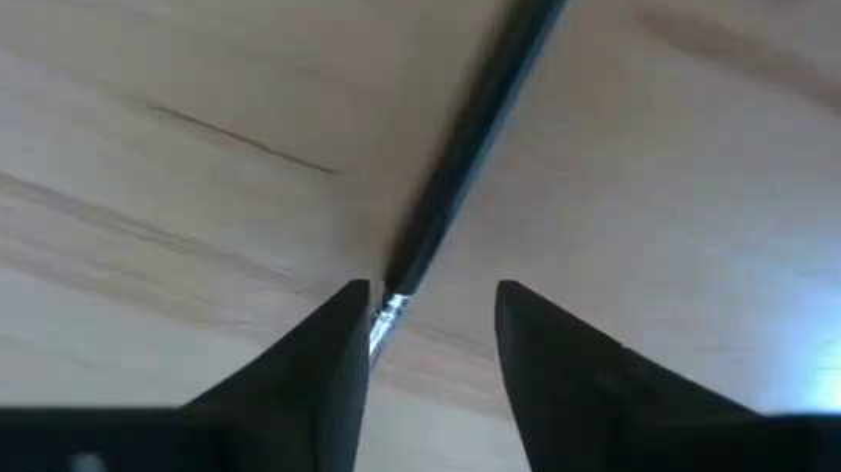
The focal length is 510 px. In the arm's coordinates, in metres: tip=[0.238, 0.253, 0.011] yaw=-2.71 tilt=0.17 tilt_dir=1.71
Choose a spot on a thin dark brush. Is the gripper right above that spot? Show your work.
Thin dark brush: pixel (496, 89)
Where the gripper would land: (438, 262)
Error right in the image ≈ 0.009 m
Error up in the image ≈ 0.042 m
Image right, in the arm's axes = (cos(yaw), sin(yaw)) = (cos(-2.71), sin(-2.71)) = (-0.908, -0.418)
Image up, in the arm's axes = (-sin(yaw), cos(yaw)) = (0.418, -0.908)
Move = error right * image right + error up * image up = 0.009 * (-0.908, -0.418) + 0.042 * (0.418, -0.908) = (0.009, -0.042) m
New position = tip + move = (0.238, 0.253) + (0.009, -0.042) = (0.247, 0.211) m
Length of the move = sqrt(0.009^2 + (-0.042)^2) = 0.043 m
Lined up (within 0.02 m)? 0.043 >= 0.02, so no
